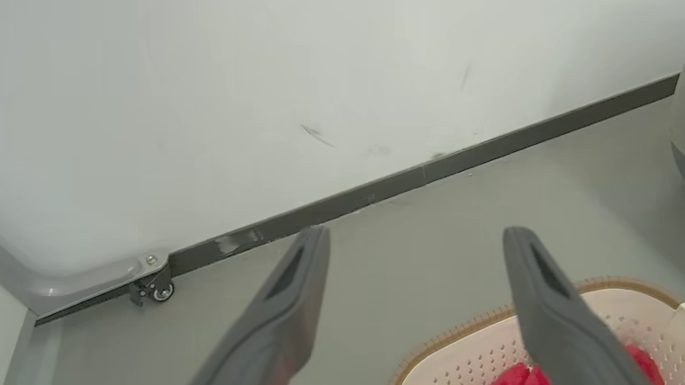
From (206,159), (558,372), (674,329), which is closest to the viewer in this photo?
(558,372)

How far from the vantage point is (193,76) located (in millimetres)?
652

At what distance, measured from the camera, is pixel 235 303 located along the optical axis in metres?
0.75

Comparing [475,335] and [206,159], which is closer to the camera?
[475,335]

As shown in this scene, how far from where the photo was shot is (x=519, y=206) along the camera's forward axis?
2.380 ft

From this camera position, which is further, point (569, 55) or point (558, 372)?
point (569, 55)

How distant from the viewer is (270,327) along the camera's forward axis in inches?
3.16

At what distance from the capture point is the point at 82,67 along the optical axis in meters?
0.62

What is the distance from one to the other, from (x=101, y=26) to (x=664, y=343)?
2.438 feet

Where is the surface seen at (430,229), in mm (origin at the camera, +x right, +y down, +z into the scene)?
(153, 64, 747)

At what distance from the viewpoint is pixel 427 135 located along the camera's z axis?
2.547 ft

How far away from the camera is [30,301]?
2.415 ft

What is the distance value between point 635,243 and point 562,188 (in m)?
0.17

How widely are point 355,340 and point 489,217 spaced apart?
30.7 cm

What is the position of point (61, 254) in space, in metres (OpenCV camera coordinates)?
(-0.443, 0.100, 0.773)

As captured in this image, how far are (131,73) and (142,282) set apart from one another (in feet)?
1.11

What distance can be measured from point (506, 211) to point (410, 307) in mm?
244

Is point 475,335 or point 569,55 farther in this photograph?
point 569,55

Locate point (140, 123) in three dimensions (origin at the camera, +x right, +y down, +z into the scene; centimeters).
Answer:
(-28.1, -9.7, 67.8)

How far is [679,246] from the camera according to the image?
572 millimetres

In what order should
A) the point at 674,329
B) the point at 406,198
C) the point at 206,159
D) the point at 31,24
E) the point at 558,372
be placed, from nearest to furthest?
the point at 558,372, the point at 674,329, the point at 31,24, the point at 206,159, the point at 406,198

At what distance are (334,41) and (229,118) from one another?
194 mm

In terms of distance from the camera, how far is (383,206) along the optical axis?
0.82 m
